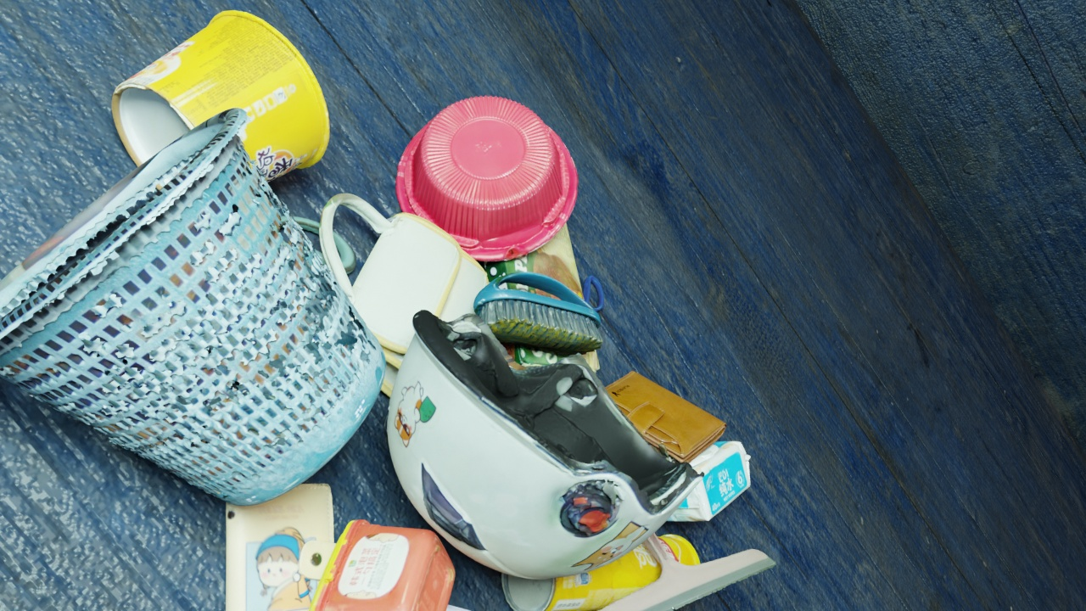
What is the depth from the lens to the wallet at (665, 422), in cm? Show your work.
Edge pixels: (607, 385), (709, 446)
Physical size across the line of sight: about 13.4 cm
Size in the image = sqrt((709 - 607)^2 + (446 - 385)^2) = 119 px
Focal length: about 780 px
Distance from the camera = focal length * physical size / size in the image = 780 * 13.4 / 119 = 87.8 cm
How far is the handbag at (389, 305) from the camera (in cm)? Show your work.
Edge pixels: (334, 196), (457, 318)
Physical size across the line of sight: about 15.9 cm
Size in the image = sqrt((457 - 334)^2 + (318 - 196)^2) = 173 px
Distance from the camera = focal length * physical size / size in the image = 780 * 15.9 / 173 = 71.7 cm
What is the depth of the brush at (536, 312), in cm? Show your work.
Edge pixels: (474, 303), (601, 331)
Physical size across the line of sight: about 12.6 cm
Size in the image = sqrt((601 - 474)^2 + (331 - 303)^2) = 130 px
Distance from the camera = focal length * physical size / size in the image = 780 * 12.6 / 130 = 75.6 cm
